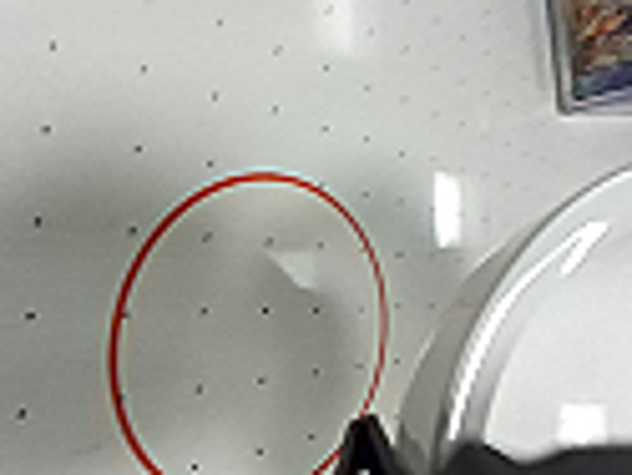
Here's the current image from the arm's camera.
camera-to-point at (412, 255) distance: 24 centimeters
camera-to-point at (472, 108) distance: 28 centimeters
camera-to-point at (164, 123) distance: 15 centimeters
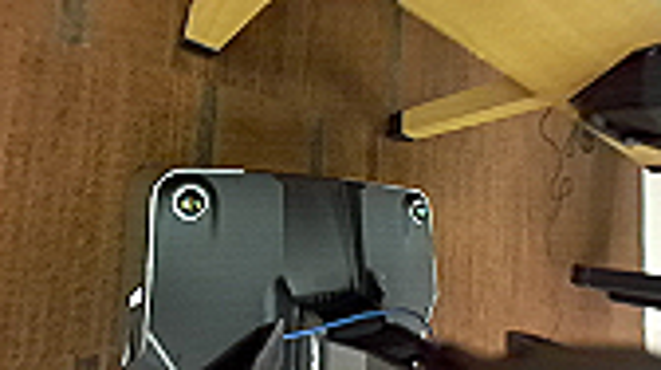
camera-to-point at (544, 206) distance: 188 centimeters
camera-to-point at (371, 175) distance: 119 centimeters
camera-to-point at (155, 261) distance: 54 centimeters
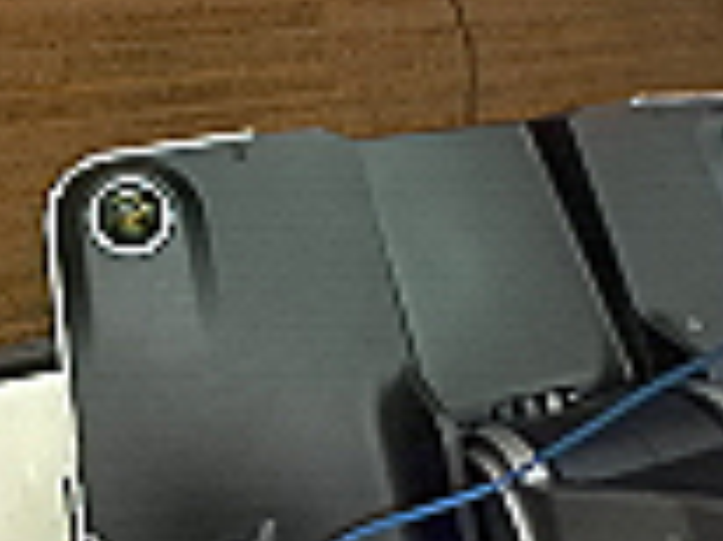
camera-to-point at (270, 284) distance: 44 centimeters
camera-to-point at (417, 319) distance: 49 centimeters
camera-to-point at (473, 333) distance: 49 centimeters
